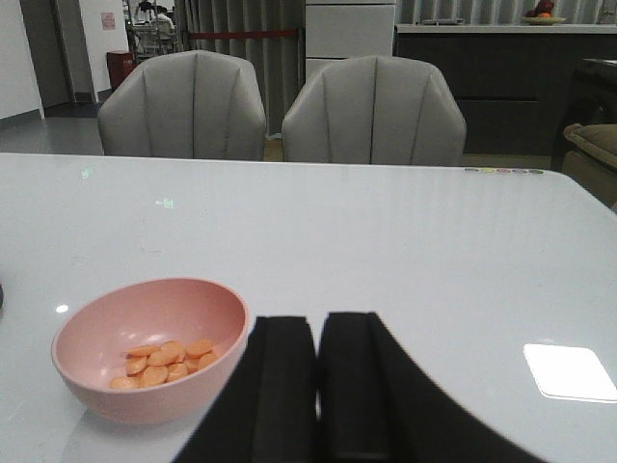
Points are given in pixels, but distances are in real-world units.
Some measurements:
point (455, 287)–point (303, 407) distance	45.1 centimetres
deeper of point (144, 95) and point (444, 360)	point (144, 95)
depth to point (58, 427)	33.2 centimetres
